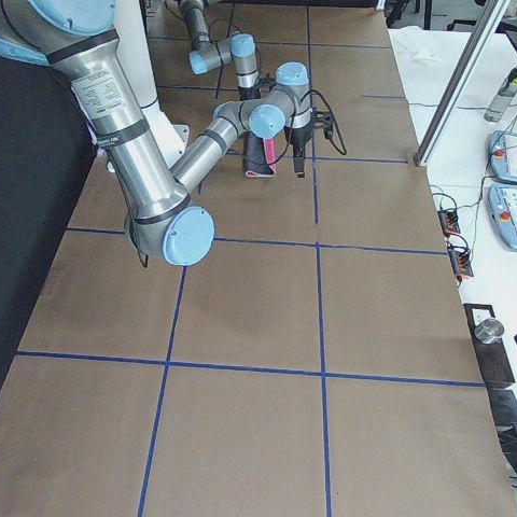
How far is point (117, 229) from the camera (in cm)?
127.4
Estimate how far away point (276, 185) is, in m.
1.389
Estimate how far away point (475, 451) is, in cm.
90.9
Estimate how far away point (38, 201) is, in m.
1.257
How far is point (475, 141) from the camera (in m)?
1.687
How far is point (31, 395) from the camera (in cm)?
97.9
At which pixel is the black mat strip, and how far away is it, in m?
(497, 369), 1.052 m
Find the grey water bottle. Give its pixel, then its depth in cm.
(511, 85), 165.0 cm
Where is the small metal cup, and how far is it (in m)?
(486, 331), 1.083 m
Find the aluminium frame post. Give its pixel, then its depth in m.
(459, 95), 1.185 m
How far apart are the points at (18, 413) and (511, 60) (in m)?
2.601
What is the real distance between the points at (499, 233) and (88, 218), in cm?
139.5
